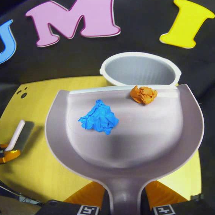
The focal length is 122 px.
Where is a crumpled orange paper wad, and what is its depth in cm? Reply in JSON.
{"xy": [143, 94], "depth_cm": 16.8}
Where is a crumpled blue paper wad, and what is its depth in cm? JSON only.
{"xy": [99, 118], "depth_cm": 17.3}
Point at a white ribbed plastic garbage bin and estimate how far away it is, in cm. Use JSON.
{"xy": [140, 72], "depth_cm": 42.0}
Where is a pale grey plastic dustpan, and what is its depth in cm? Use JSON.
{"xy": [124, 135], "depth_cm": 16.7}
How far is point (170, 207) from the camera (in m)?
0.061
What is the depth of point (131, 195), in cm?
9.3
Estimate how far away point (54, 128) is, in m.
0.146
